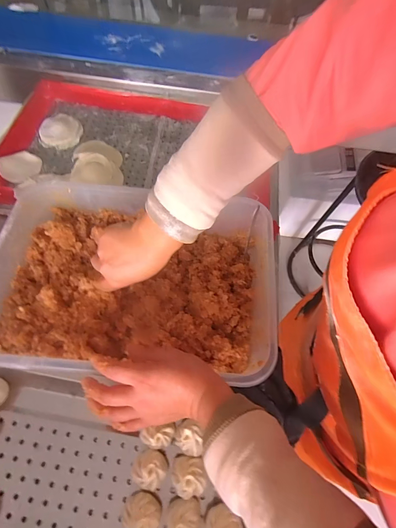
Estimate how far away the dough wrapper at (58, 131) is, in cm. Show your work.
Endpoints: (38, 131), (83, 131)
Actual size ≈ 10.2 cm
Size in pixels = 83 - 38 = 45 px
Focal length ≈ 290 px
Depth = focal length * actual size / size in pixels = 290 * 10.2 / 45 = 65.7 cm
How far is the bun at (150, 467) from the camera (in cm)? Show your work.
Endpoints: (150, 448), (150, 491)
Actual size ≈ 4.8 cm
Size in pixels = 491 - 448 = 43 px
Depth = focal length * actual size / size in pixels = 290 * 4.8 / 43 = 32.4 cm
